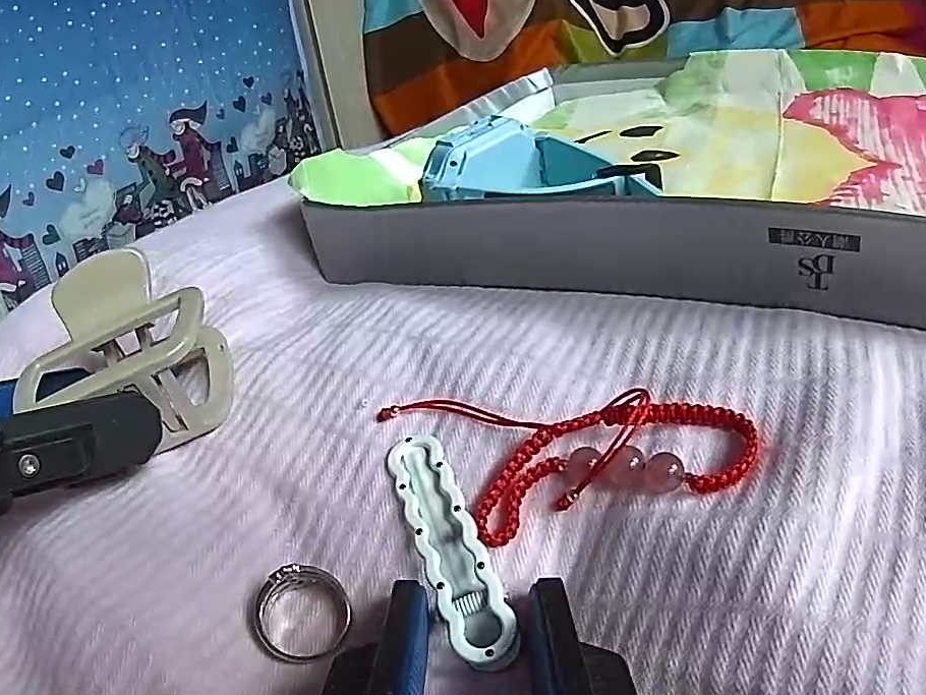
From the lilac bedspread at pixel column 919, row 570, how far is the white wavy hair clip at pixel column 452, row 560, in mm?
roughly 87 millimetres

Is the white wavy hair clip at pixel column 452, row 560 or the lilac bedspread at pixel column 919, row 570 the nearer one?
the lilac bedspread

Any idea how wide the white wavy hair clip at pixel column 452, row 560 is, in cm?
roughly 1.3 centimetres

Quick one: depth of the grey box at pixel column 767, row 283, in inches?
roughly 5.7 inches

